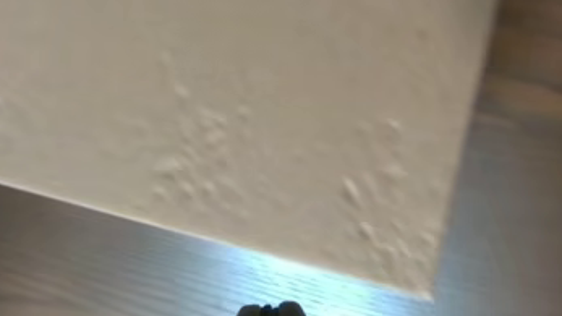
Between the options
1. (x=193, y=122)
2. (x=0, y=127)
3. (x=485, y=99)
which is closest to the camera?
(x=193, y=122)

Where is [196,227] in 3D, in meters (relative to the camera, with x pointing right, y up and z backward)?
(-0.035, -0.028, -0.215)

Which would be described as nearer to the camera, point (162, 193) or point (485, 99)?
point (162, 193)

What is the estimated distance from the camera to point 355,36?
0.603 feet

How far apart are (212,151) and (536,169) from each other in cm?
17.7

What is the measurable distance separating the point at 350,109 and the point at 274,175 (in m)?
0.039

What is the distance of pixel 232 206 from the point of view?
21.0cm

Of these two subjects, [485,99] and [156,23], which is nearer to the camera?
[156,23]

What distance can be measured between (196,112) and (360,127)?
64mm

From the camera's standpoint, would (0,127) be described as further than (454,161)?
Yes

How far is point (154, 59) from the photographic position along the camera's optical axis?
0.671 ft

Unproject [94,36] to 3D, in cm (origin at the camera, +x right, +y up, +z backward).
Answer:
(-7.5, 4.9, -20.8)

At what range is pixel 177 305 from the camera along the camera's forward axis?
35.9 centimetres

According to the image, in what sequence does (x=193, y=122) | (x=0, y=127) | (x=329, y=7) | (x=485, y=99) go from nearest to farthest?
(x=329, y=7)
(x=193, y=122)
(x=0, y=127)
(x=485, y=99)

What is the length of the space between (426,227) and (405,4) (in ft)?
0.261

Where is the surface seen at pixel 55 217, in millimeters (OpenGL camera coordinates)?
(-158, -42, -366)

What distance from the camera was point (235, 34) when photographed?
19.4cm

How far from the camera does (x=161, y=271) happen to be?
1.167 ft

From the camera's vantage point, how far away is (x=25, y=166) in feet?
0.756

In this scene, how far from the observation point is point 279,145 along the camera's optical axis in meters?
0.200

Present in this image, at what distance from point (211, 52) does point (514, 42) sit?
16.0cm

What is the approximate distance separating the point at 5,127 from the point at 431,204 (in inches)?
7.17

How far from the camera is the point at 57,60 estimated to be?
0.706ft
